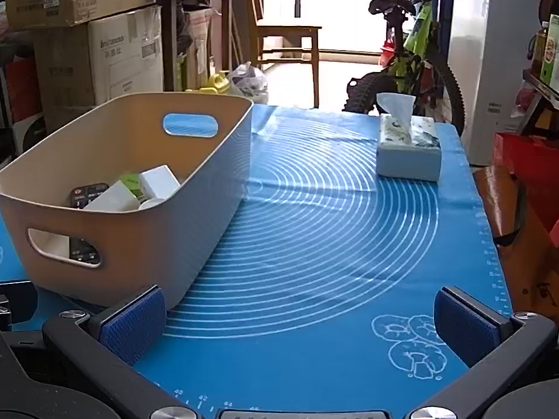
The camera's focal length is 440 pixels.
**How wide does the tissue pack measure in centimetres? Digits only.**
8.9

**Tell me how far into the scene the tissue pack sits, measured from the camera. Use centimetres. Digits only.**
60.6

